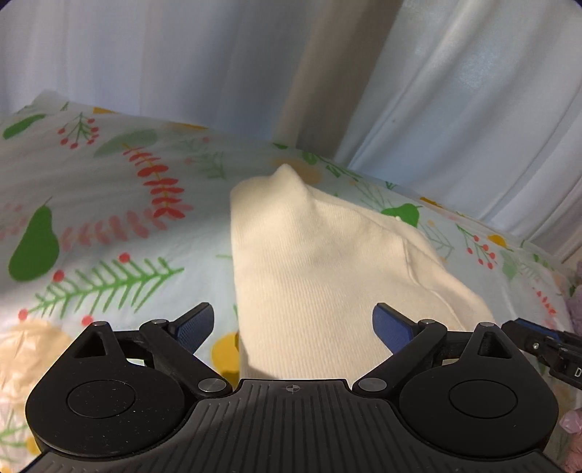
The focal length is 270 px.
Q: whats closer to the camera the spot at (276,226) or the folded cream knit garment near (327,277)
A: folded cream knit garment near (327,277)
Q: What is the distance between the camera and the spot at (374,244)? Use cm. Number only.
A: 23.8
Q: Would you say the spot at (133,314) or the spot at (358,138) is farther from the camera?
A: spot at (358,138)
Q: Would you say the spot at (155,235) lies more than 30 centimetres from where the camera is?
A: No.
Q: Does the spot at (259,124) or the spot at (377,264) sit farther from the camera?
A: spot at (259,124)
